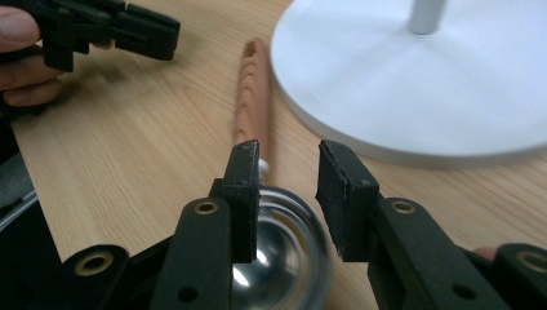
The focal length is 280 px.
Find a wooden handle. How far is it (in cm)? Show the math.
Location: (253, 87)
Edges: (236, 99), (267, 100)
Size in pixels = sqrt((267 - 236)**2 + (100 - 99)**2) = 31 px
True size ~ 1.9 cm
Distance from the camera = focal length * true size / size in pixels = 280 * 1.9 / 31 = 17.2 cm
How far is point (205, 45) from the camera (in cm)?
24.5
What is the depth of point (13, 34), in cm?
16.5
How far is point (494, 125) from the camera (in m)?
0.14
